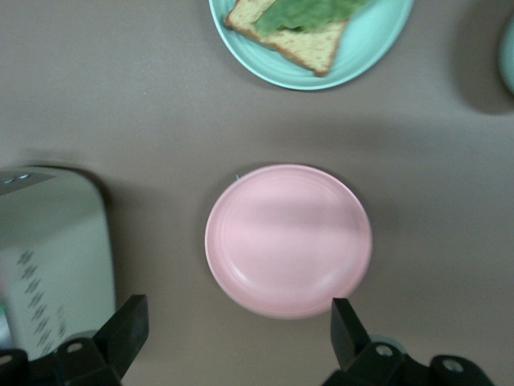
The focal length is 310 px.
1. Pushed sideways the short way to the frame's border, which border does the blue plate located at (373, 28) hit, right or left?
right
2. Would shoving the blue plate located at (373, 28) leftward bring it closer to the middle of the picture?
yes
